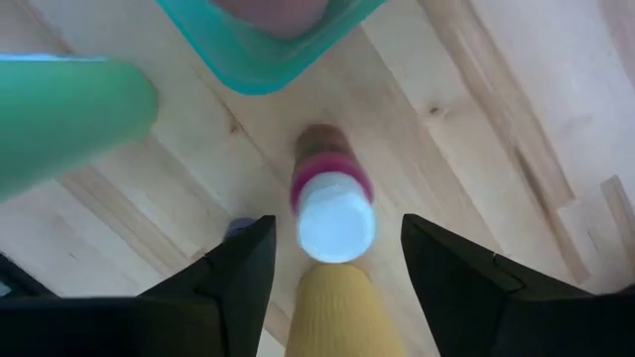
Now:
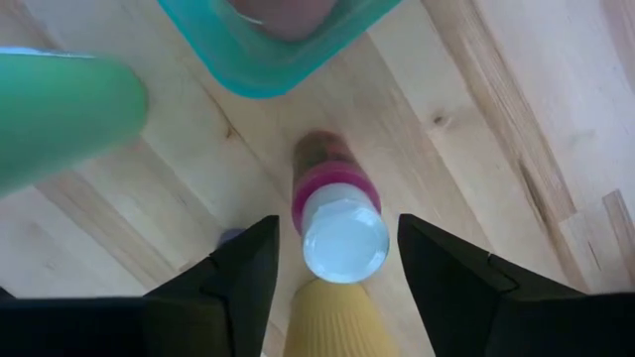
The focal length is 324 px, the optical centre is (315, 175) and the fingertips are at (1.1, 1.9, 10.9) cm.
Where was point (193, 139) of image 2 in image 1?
[200, 134]
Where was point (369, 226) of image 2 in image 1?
[360, 211]
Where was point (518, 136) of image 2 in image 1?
[514, 124]
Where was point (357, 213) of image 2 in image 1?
[348, 198]
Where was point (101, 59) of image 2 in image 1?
[111, 61]
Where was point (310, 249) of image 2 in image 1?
[303, 232]
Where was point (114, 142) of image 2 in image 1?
[123, 140]
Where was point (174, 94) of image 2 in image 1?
[180, 93]
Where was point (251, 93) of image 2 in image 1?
[248, 90]
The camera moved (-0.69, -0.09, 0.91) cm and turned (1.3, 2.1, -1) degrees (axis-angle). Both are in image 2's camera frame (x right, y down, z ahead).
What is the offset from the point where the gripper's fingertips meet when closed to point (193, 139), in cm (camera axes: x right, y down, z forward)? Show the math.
Match in image 1: (200, 134)
Lens distortion: small
With the camera's turn undone = (200, 134) rotated by (-1.3, -2.1, 1) degrees = (187, 139)
Shift in x = 187 − 193 = -6 px, too small to triangulate
Depth by eye ≈ 18.3 cm
Right of the camera = (x − centre x) × depth / focal length = (193 − 315) × 18.3 / 324 = -6.9 cm
Down from the camera = (y − centre y) × depth / focal length = (139 − 175) × 18.3 / 324 = -2.0 cm
From the fingertips = (right, down, depth) − fingertips = (-6.9, -2.0, 18.3) − (1.1, 1.9, 10.9) = (-8.0, -3.9, 7.4) cm
Between the fingers? no
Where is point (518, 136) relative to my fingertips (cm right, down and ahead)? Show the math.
Match in image 1: (514, 124)
Lens distortion: small
With the camera's turn undone = (514, 124) rotated by (-1.3, -2.1, 1) degrees = (498, 136)
Shift in x = 498 − 518 = -20 px
Pixels from centre = 498 − 315 = 183 px
Depth = (focal length × move right − pixels from centre × move ahead) / shift = (324 × (-0.69) − 183 × 0.91) / (-20) = (-223.56 − 166.53) / (-20) = -390.09 / (-20) = 19.5 cm
Right of the camera = (x − centre x) × depth / focal length = (518 − 315) × 19.5 / 324 = 12.2 cm
Down from the camera = (y − centre y) × depth / focal length = (136 − 175) × 19.5 / 324 = -2.3 cm
From the fingertips = (right, down, depth) − fingertips = (12.2, -2.3, 19.5) − (1.1, 1.9, 10.9) = (11.1, -4.2, 8.6) cm
Between the fingers? no
